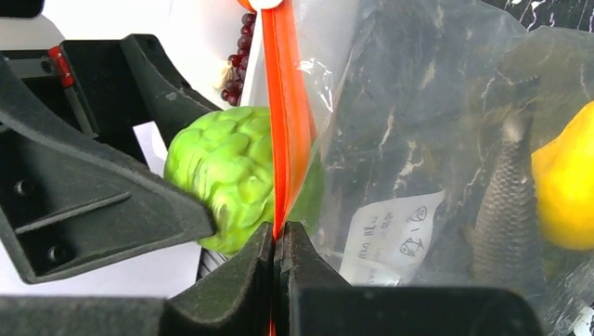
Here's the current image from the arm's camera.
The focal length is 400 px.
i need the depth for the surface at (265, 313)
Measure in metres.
0.111 m

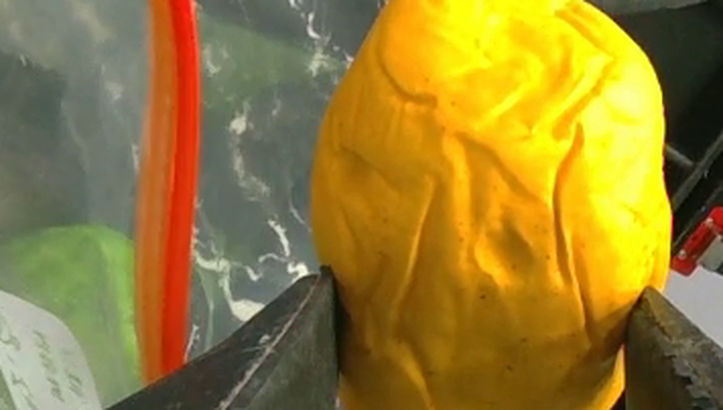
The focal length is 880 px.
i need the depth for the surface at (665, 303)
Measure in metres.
0.121 m

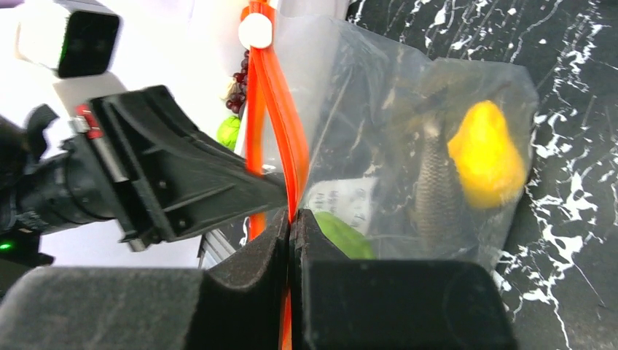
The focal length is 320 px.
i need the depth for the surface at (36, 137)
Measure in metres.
0.211 m

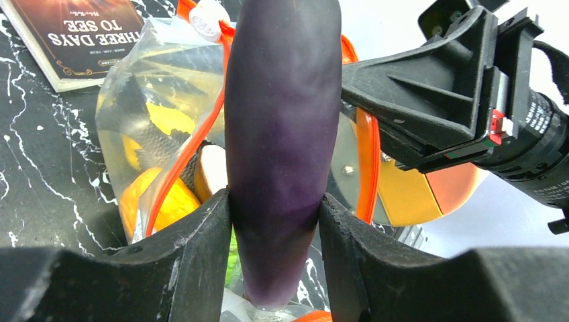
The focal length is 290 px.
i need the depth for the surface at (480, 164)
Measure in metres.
0.201 m

